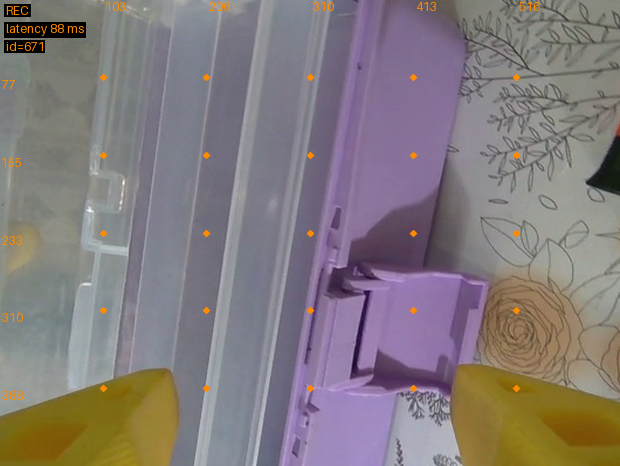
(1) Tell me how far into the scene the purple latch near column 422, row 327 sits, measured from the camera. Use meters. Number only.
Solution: 0.150
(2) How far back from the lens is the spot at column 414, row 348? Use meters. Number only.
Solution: 0.150
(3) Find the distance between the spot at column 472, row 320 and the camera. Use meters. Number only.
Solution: 0.155
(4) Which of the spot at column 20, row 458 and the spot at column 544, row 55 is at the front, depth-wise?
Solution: spot at column 20, row 458
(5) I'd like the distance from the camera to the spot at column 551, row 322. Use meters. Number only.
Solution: 0.159
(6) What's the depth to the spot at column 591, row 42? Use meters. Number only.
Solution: 0.150
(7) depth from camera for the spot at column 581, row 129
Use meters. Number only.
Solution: 0.152
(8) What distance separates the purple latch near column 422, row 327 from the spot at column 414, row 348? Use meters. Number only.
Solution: 0.007
